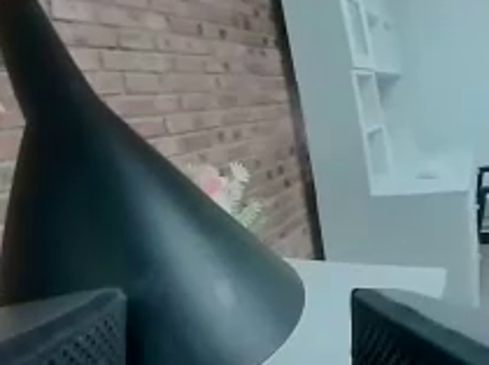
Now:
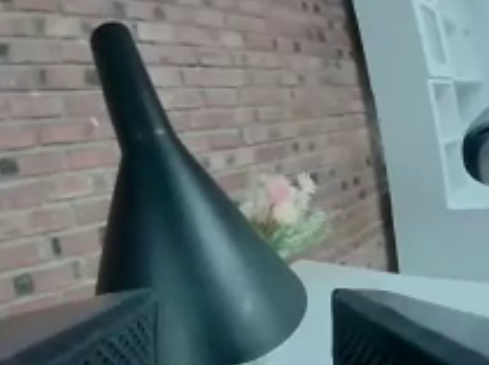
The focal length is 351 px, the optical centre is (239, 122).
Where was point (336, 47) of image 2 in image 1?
[261, 35]
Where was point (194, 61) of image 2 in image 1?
[113, 43]
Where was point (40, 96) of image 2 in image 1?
out of view
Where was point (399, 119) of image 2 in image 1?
[323, 109]
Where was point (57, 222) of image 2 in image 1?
out of view
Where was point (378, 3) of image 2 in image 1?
out of view
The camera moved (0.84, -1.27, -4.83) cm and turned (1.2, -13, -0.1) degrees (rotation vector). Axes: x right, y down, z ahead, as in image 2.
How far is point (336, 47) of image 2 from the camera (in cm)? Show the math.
In image 1: (261, 35)
Lens distortion: small
Corrected for the turn = (261, 35) rotated by (-1.2, 13, 0.1) degrees = (343, 39)
Parallax in y = 39 - 47 = -8 px, too small to triangulate
Depth ~ 143.5 cm
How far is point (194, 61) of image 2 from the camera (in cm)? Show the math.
In image 1: (113, 43)
Lens distortion: too large to triangulate
Depth ~ 94.9 cm
